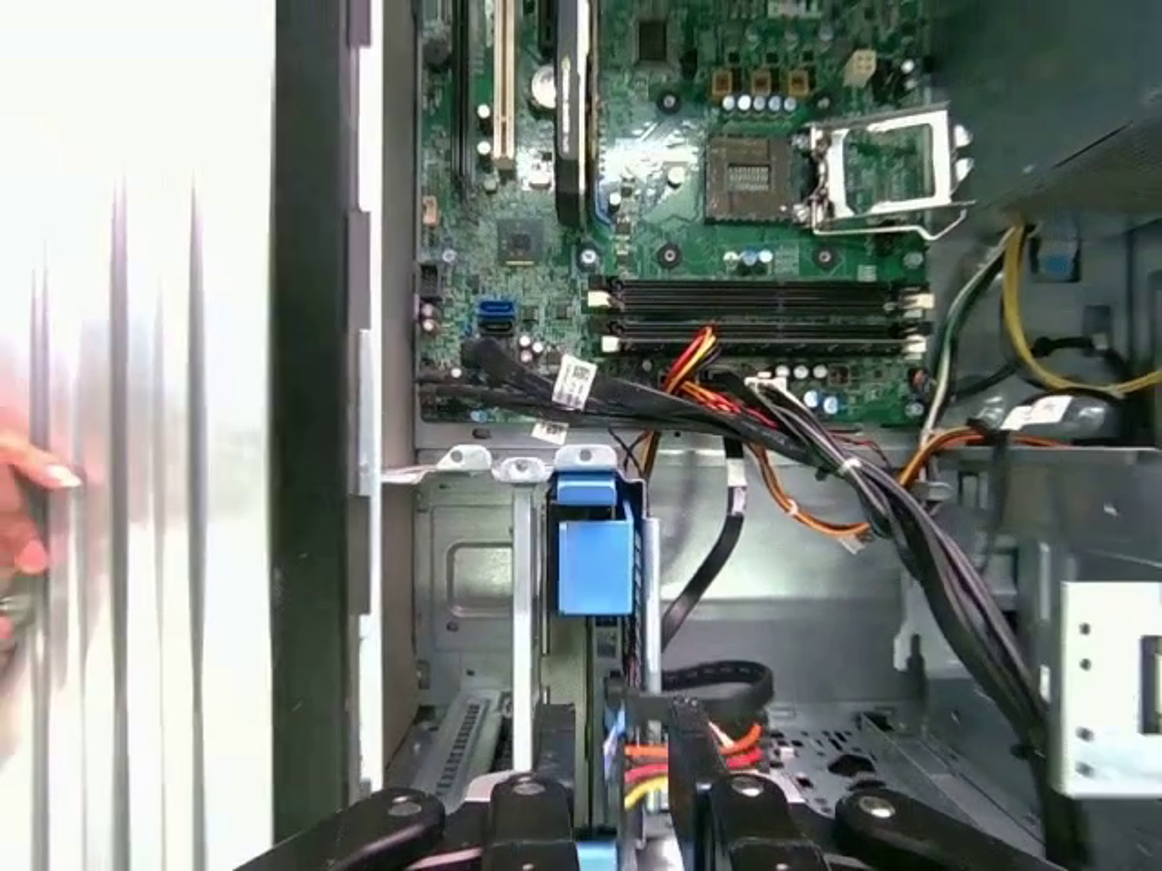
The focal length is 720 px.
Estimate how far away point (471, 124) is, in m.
0.338
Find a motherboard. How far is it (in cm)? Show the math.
Location: (627, 167)
Opposite edges: (419, 204), (900, 213)
Span in pixels = √((900 − 419)² + (213 − 204)²) = 481 px
Physical span ≈ 22.5 cm
Distance from the camera = focal length × physical span / span in pixels = 720 × 22.5 / 481 = 33.7 cm
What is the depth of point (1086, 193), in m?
0.293
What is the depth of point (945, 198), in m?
0.320
